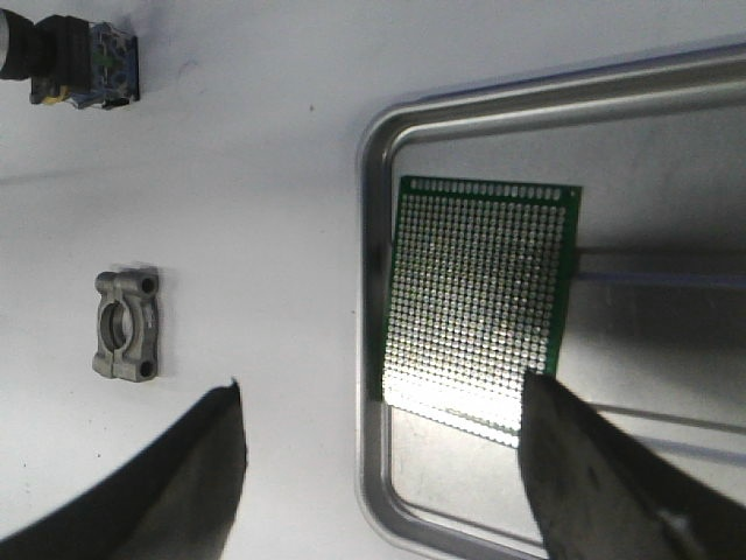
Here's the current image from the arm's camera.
[request] How far should the hand move laterally to line up with the tray at (648, 134)? [millimeters]
[reply] 70mm to the right
[request] How far does the arm still need to advance before the fingertips are even with the tray at (648, 134)? [millimeters]
[reply] 57mm
[request] Looking through the wrist camera, do I go up or down to face the tray at (648, 134) head-on?
[reply] Up
